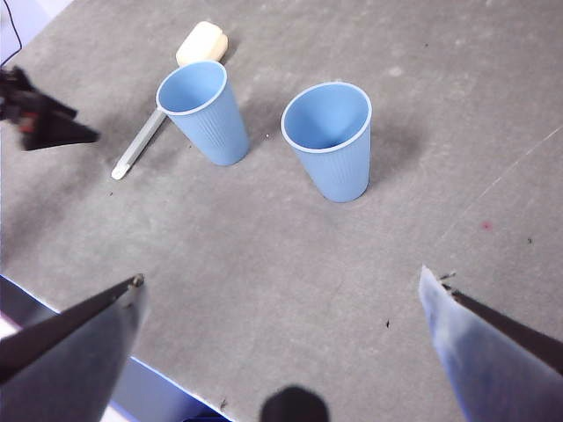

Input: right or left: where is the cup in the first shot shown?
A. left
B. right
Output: A. left
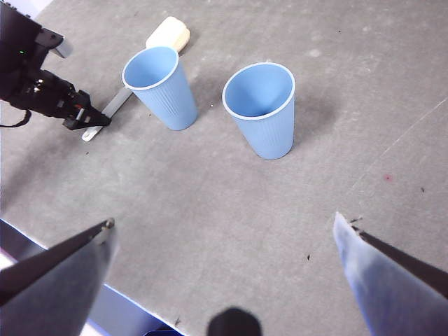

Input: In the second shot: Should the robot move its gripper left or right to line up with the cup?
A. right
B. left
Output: B. left
